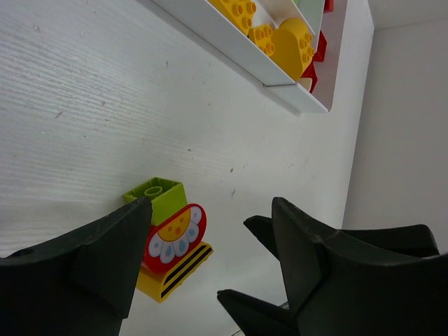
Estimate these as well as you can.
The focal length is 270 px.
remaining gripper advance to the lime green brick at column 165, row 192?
Something like 2.7 cm.
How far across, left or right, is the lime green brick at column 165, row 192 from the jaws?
Maybe 3.6 cm left.
